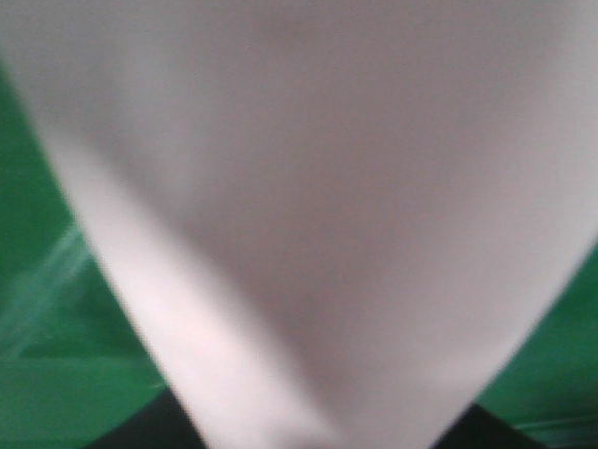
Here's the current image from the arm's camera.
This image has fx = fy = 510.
(1) Is the point at (x=506, y=35) set back farther from the camera than the point at (x=326, y=343)? Return a boolean.
Solution: False
(2) What's the distance between the point at (x=394, y=402) and the point at (x=366, y=26) in m? Round it.
Solution: 0.05m
(3) What distance separates the point at (x=539, y=27) from the camera in m? Round it.
Solution: 0.07m
(4) farther from camera: the point at (x=366, y=26) or the point at (x=133, y=227)?
Solution: The point at (x=133, y=227)
